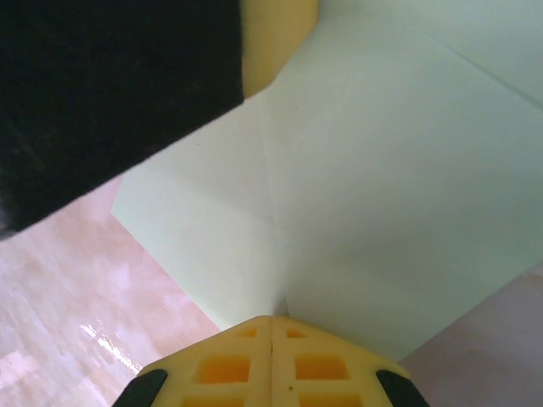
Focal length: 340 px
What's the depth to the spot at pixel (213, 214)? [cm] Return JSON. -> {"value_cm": 9.9}
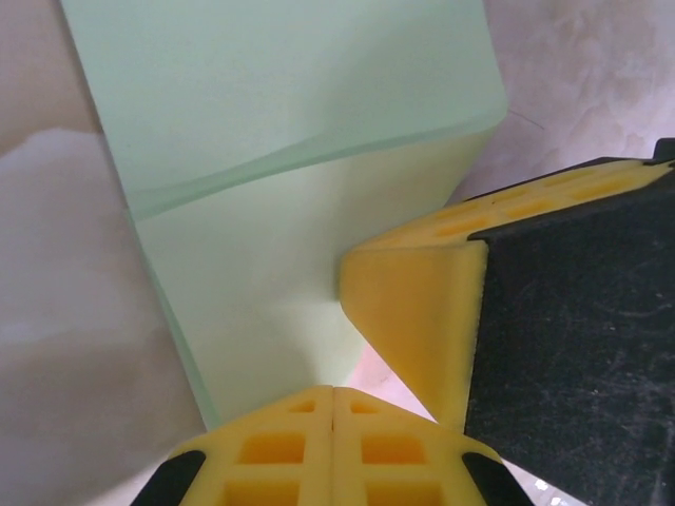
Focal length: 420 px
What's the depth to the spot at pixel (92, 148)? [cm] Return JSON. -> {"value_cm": 7.0}
